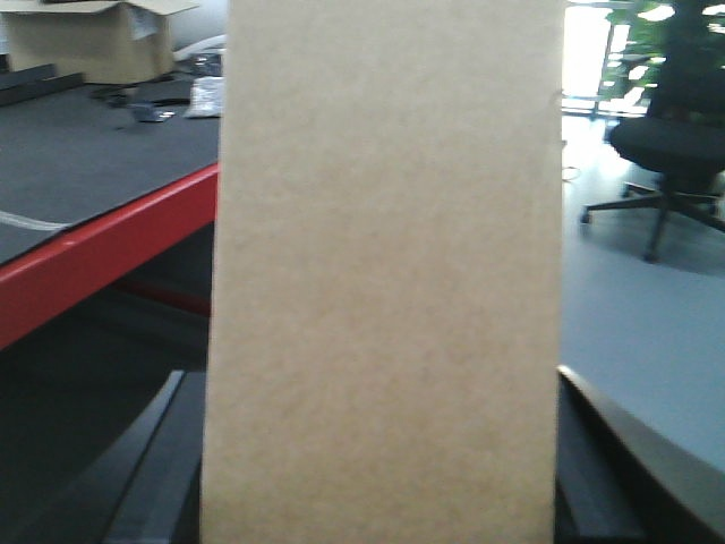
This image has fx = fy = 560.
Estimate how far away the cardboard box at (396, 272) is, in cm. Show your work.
True size ≈ 4.9 cm
Endpoints: (214, 267), (560, 277)
Size in the image = √((560 - 214)² + (277 - 267)²) = 346 px
Depth = focal length × true size / size in the image = 560 × 4.9 / 346 = 7.9 cm
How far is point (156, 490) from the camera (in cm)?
7.6
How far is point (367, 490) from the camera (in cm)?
7.9
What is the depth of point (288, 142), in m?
0.08
